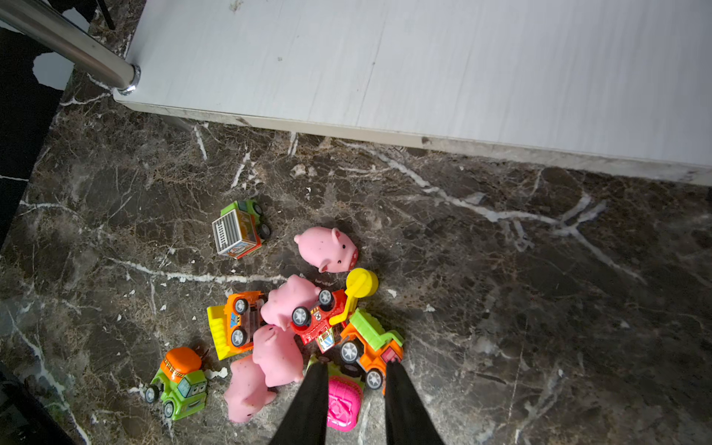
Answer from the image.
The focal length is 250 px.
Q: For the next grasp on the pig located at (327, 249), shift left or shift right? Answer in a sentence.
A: The pig located at (327, 249) lies to the gripper's left.
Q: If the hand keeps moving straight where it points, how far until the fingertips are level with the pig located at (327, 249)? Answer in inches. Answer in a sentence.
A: The pig located at (327, 249) lies ahead of the gripper tips, along the gripper axis, by 3.9 in.
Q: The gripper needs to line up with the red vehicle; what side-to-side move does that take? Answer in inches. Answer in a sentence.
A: The off-center distance of the red vehicle from the gripper centerline is 1.2 in left.
